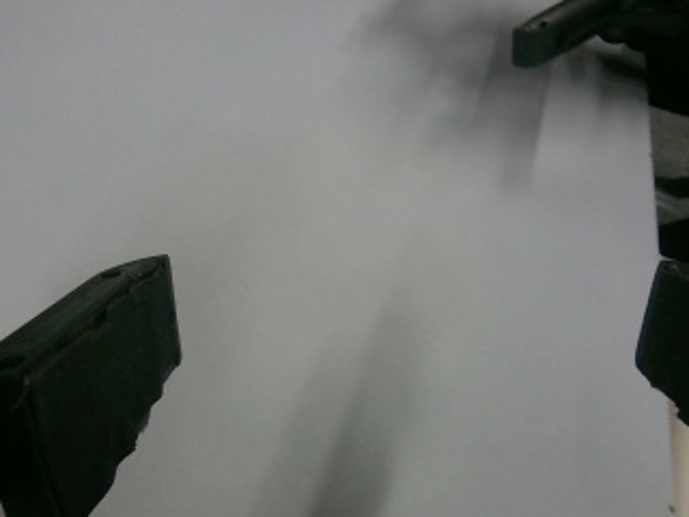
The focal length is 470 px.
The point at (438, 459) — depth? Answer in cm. about 16.2 cm
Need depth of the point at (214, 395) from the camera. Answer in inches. about 6.3 in
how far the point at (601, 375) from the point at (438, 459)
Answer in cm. about 8.3 cm
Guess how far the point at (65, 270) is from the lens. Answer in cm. about 17.2 cm
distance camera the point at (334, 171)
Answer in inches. about 8.7 in
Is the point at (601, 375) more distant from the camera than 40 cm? no
